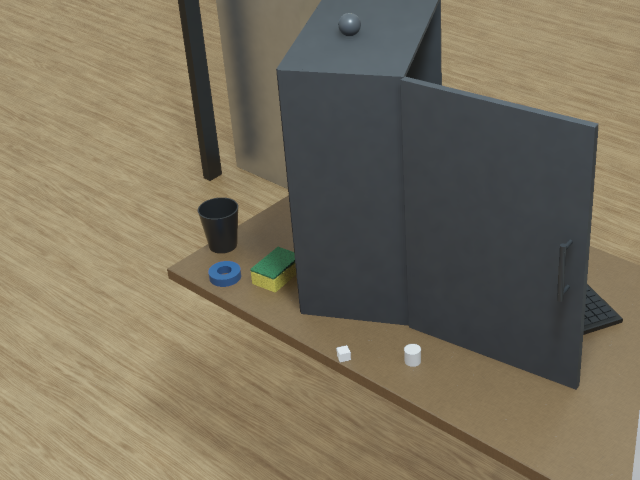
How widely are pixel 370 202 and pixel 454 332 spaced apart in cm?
30.8

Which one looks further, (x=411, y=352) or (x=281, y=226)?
(x=281, y=226)

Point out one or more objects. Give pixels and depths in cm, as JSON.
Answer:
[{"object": "ball", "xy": [349, 24], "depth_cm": 216.0}, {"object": "cylinder", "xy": [412, 355], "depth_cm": 221.9}]

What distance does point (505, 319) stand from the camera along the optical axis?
85.08 inches

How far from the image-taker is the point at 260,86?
13.108 feet

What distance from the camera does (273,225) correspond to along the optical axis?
268.3cm

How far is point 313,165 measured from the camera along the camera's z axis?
218.3cm

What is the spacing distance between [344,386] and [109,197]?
137.9cm

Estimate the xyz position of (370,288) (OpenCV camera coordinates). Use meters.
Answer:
(0.101, 0.097, 2.312)

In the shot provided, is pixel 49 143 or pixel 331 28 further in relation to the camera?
pixel 49 143

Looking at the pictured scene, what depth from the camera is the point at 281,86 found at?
6.906 ft

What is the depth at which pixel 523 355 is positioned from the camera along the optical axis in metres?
2.180

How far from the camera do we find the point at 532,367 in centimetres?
218.1

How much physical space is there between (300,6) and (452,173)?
1757 mm

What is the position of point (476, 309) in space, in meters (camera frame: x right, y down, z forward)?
(0.296, 0.131, 2.193)

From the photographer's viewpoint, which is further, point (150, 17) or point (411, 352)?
point (150, 17)

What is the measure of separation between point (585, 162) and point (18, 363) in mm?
2107

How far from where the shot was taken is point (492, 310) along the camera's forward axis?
216.9 cm
